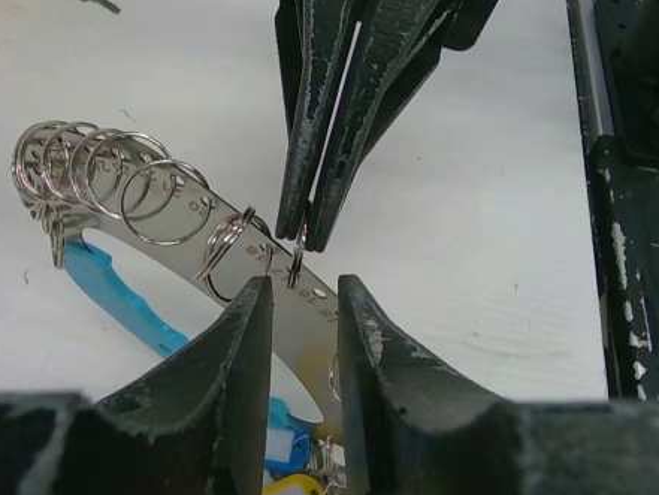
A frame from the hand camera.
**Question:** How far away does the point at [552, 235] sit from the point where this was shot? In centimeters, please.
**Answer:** About 34 centimetres

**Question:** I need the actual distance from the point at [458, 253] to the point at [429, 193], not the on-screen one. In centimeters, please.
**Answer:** About 5 centimetres

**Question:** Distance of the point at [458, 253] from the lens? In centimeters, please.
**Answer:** About 33 centimetres

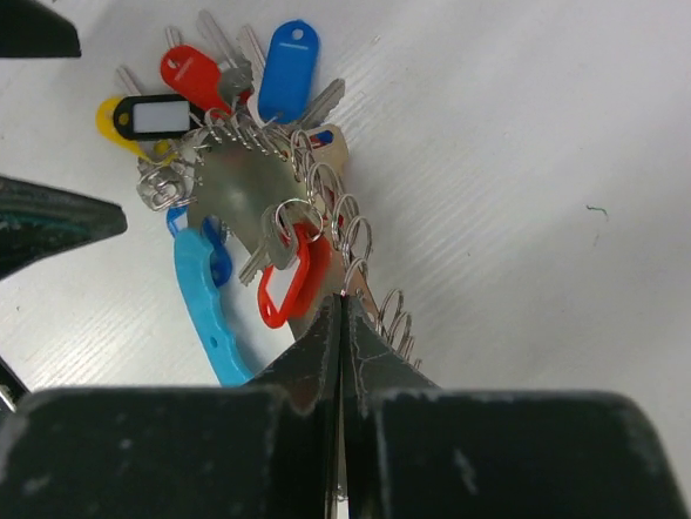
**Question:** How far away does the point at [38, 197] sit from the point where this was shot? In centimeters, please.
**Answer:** About 13 centimetres

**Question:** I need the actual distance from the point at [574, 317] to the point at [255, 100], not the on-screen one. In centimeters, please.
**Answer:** About 18 centimetres

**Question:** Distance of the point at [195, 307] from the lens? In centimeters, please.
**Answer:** About 23 centimetres

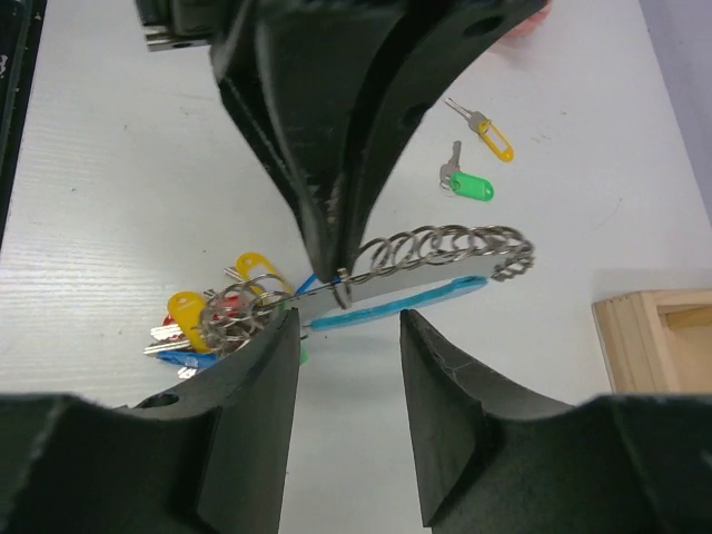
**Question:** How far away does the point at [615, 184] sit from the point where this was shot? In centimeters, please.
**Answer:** About 48 centimetres

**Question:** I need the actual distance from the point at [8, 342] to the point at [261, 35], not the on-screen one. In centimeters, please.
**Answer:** About 27 centimetres

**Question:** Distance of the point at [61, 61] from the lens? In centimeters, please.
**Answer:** About 30 centimetres

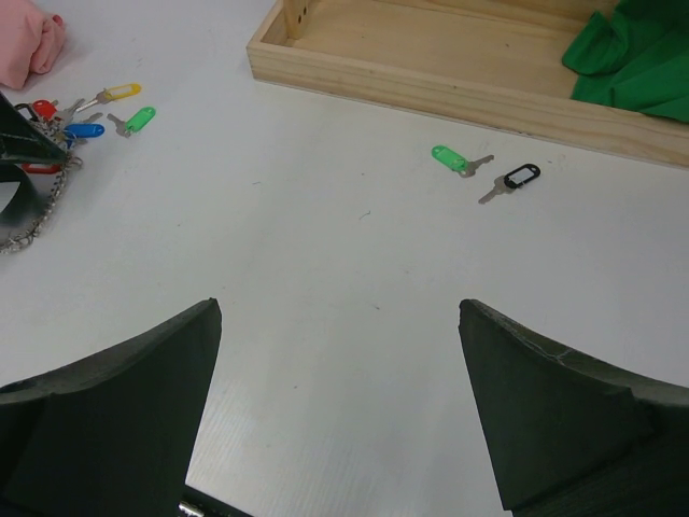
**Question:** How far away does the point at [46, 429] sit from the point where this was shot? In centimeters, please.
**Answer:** About 6 centimetres

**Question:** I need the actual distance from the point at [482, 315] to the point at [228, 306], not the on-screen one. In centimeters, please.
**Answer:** About 34 centimetres

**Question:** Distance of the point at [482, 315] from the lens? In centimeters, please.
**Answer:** About 13 centimetres

